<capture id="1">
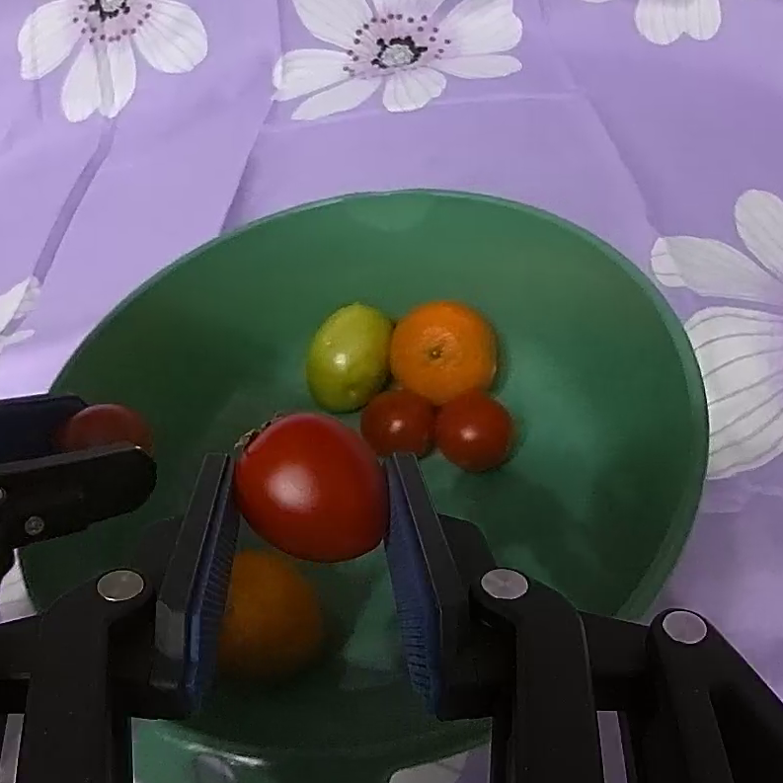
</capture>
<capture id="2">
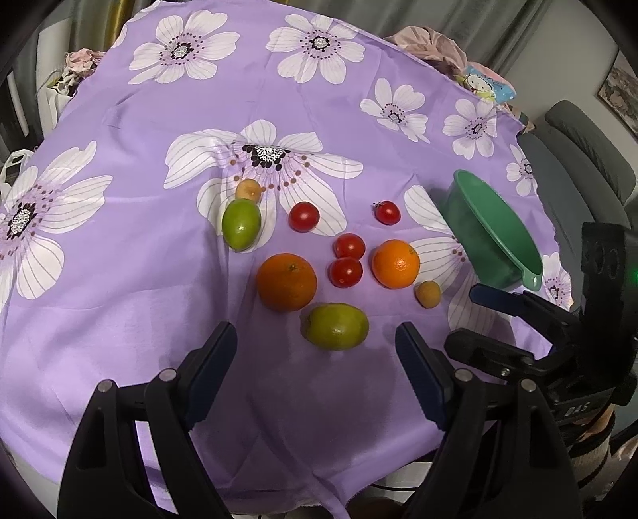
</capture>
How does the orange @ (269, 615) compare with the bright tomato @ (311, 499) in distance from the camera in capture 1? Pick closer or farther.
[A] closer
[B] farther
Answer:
B
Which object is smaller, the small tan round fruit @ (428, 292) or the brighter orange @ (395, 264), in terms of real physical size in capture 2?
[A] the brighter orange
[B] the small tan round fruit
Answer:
B
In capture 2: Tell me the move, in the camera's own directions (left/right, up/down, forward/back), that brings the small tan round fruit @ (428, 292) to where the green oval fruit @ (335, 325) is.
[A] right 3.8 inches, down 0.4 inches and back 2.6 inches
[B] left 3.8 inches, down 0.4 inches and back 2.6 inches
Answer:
B
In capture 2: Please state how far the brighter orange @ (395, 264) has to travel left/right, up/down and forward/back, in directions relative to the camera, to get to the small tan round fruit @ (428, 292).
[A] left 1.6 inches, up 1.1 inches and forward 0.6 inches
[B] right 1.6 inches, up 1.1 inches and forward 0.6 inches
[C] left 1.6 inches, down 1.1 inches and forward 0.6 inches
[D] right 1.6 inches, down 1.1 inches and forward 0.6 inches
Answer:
D
